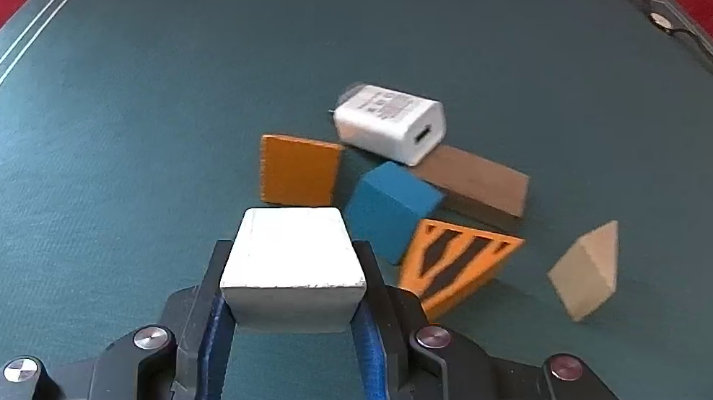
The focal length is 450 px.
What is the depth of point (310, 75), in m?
0.261
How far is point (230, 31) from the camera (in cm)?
29.5
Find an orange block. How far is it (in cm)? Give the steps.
Position in the image: (300, 169)
Opposite edges: (260, 166), (335, 177)
Apparent span = √((335 - 260)² + (177 - 166)²) = 76 px
Actual span ≈ 3.0 cm
Depth = focal length · actual span / apparent span = 450 · 3.0 / 76 = 17.8 cm
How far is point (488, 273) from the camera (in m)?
0.149
